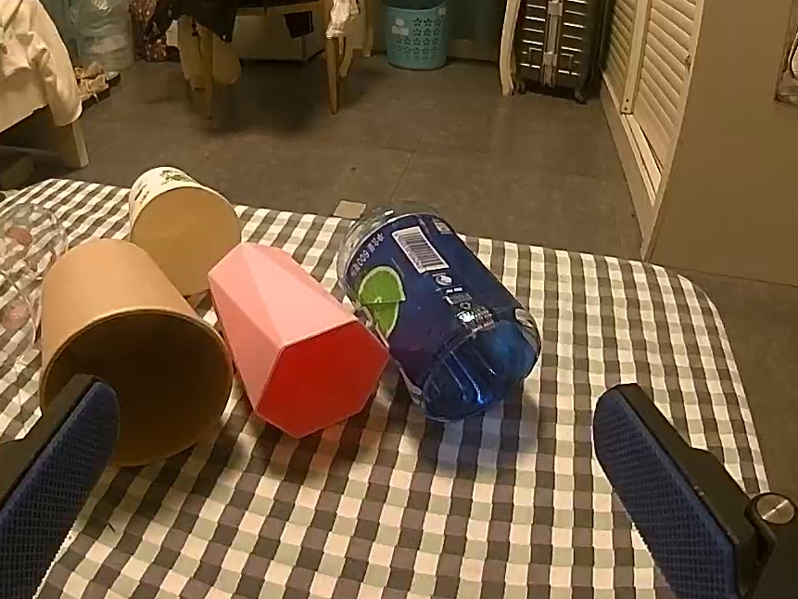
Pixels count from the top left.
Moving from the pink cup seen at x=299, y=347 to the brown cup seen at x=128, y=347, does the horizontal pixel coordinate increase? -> no
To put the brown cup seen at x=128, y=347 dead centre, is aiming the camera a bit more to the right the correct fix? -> no
